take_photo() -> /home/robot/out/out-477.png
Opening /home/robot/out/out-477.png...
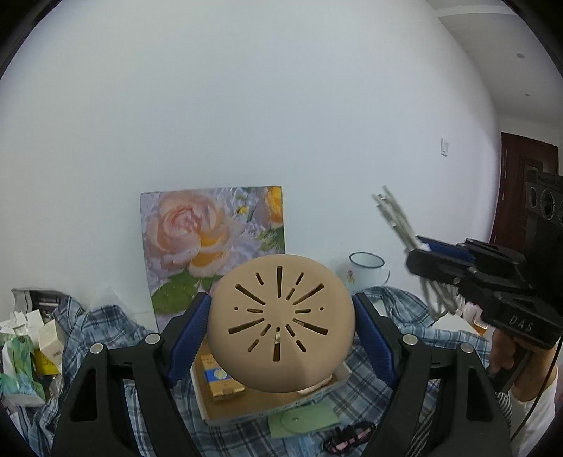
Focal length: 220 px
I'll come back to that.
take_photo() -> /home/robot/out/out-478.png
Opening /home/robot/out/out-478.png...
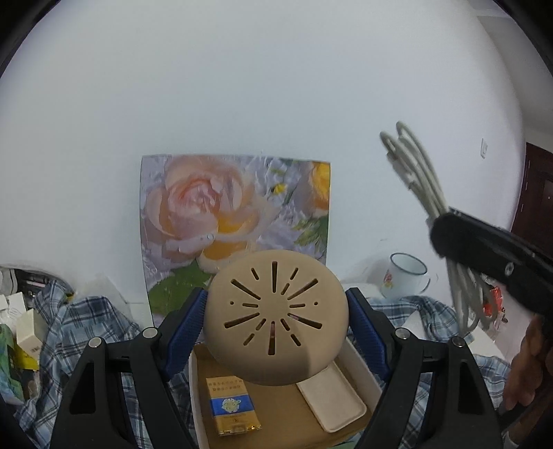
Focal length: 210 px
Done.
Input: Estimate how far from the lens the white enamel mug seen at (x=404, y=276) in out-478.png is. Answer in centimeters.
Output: 42.0 cm
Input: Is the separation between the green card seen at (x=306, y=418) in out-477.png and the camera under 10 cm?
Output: no
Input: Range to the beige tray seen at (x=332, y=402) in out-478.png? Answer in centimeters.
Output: 22.5 cm
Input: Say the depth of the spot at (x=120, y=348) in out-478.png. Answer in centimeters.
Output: 5.7 cm
